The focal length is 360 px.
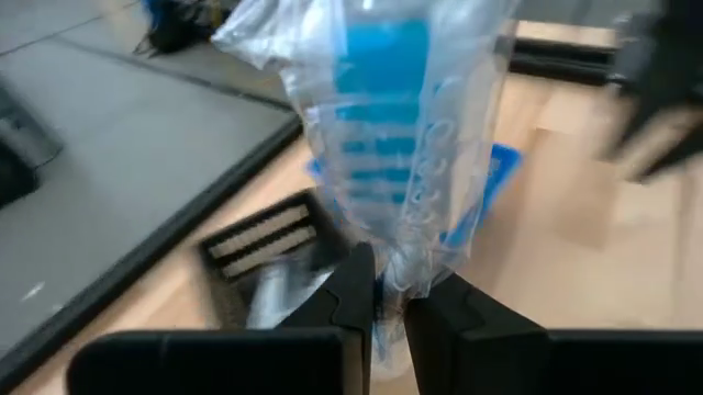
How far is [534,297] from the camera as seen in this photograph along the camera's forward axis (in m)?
0.27

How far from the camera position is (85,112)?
7.936 feet

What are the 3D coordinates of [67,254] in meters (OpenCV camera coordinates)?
(-1.249, 0.231, 1.530)

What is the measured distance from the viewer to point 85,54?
3.18 metres

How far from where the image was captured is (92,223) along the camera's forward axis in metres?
1.65

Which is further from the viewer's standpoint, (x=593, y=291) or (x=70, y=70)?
(x=70, y=70)

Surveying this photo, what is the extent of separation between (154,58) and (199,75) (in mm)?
670

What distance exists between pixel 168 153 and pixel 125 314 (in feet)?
6.24

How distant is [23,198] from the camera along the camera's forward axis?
72.03 inches

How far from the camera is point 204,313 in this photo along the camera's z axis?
298 mm

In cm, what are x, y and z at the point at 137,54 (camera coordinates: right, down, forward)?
(-190.7, -129.2, 309.7)

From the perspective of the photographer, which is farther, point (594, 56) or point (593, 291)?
point (594, 56)

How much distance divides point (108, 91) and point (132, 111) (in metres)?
0.46

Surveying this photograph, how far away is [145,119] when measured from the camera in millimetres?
2269

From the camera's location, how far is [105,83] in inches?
106.38

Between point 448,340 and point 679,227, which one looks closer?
point 448,340

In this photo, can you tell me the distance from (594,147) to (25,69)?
4151mm
